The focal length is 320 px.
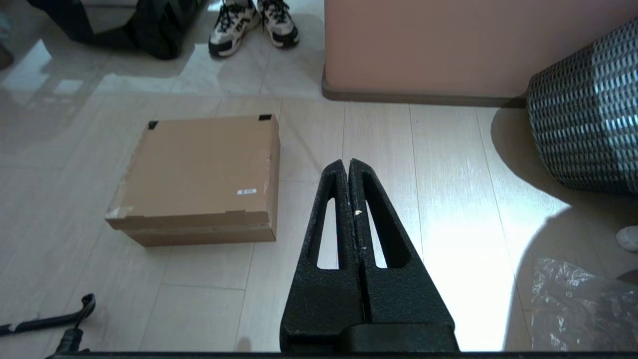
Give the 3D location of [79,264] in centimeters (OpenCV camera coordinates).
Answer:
(-59.1, 20.7, 77.9)

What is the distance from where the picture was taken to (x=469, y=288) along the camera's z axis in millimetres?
709

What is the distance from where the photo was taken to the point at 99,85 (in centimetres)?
111.1

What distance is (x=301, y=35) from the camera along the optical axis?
1210 mm

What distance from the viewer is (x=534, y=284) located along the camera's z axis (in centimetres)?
70.8

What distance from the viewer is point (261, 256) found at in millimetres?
771

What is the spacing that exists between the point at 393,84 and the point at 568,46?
0.447 metres

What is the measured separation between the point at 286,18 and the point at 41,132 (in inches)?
35.04

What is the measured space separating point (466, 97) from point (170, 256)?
36.91 inches

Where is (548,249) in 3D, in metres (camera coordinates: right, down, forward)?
(0.536, 0.163, 0.748)

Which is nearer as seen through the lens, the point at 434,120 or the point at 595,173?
the point at 595,173

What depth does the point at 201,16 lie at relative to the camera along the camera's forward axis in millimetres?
1298

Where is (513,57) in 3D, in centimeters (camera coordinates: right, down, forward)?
(51.5, -32.6, 85.1)

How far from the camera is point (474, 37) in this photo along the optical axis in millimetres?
814

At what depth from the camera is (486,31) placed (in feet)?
2.621

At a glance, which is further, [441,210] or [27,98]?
[27,98]

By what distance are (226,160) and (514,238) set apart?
27.88 inches

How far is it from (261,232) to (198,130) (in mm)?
312

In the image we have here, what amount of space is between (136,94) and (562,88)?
1.232m

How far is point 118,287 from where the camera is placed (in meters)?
0.745

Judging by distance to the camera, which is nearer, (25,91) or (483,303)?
(483,303)
